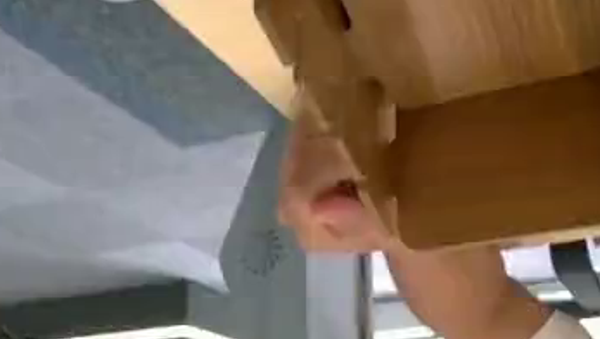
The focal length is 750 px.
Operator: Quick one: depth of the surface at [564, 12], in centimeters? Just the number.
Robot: 25.5
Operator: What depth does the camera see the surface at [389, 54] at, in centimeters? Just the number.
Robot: 28.6
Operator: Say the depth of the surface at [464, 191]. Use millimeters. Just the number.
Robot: 277
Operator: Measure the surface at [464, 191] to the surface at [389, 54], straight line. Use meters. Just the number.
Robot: 0.059
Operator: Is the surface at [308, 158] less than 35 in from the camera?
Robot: yes
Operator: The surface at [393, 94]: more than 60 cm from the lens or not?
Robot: no
